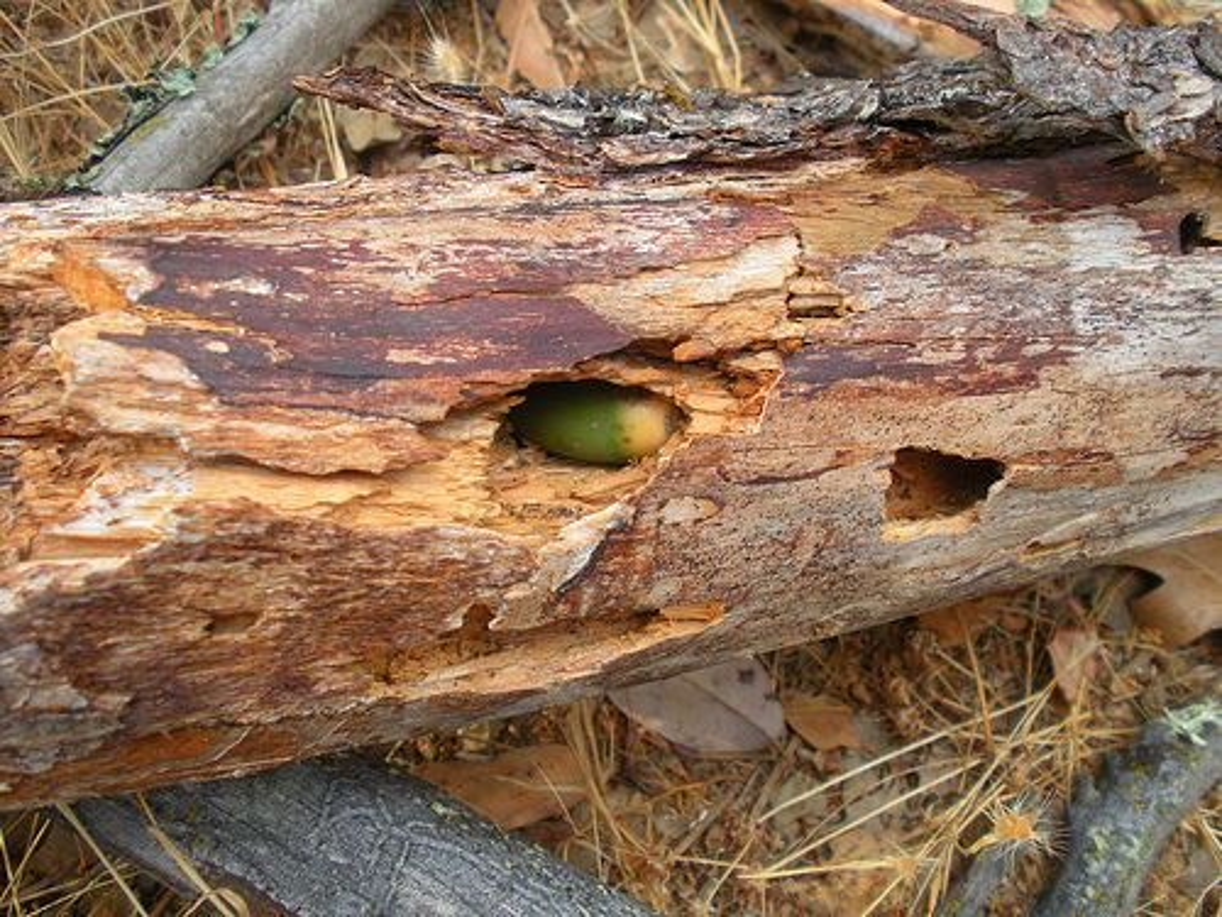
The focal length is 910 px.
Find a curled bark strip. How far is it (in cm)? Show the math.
Position in the image: (705, 121)
Edges: (294, 84), (1086, 128)
Apparent size = √((1086 − 294)² + (128 − 84)²) = 793 px
Actual size ≈ 13.2 cm
Distance from the camera = focal length × actual size ÷ apparent size = 910 × 13.2 ÷ 793 = 15.1 cm
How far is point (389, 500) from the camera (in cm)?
12.9
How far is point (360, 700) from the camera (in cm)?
13.8
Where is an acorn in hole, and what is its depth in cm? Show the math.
Position in the image: (595, 421)
Edges: (509, 414), (678, 426)
Apparent size = √((678 − 509)² + (426 − 414)²) = 169 px
Actual size ≈ 2.8 cm
Distance from the camera = focal length × actual size ÷ apparent size = 910 × 2.8 ÷ 169 = 15.1 cm
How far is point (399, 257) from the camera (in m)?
0.131
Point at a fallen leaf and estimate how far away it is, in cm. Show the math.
Position in the image: (709, 707)
Edges: (607, 695), (783, 715)
Apparent size = √((783 − 607)² + (715 − 695)²) = 177 px
Actual size ≈ 4.1 cm
Distance from the camera = focal length × actual size ÷ apparent size = 910 × 4.1 ÷ 177 = 21.1 cm
